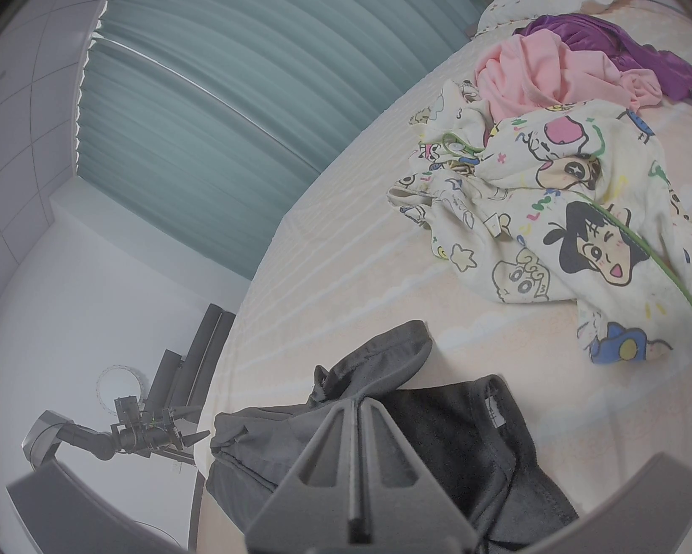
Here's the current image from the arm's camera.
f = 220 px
Operator: Estimate how far from the lens the surface at [229, 107] is. Use metres.
Robot: 1.189
Operator: So how far away from us is the surface at [316, 212] in this picture, in metres?
Robot: 0.739
Operator: Tell me the distance from the viewpoint to the surface at [521, 433]. Use metres.
Robot: 0.084
Operator: Estimate the true distance between the surface at [316, 212] and the surface at [395, 223]. Use metres.
Robot: 0.487
Operator: At what distance from the camera does the surface at [340, 301] appear, in metres?
Robot: 0.315
Operator: The surface at [395, 223] — depth, in metres?
Robot: 0.307
Operator: How far away does the surface at [356, 383] sit from the point where this was shot, in metres?
Robot: 0.186
Operator: How much distance lies between the surface at [381, 393] and the surface at [521, 433], point to point, in metres?
Robot: 0.094
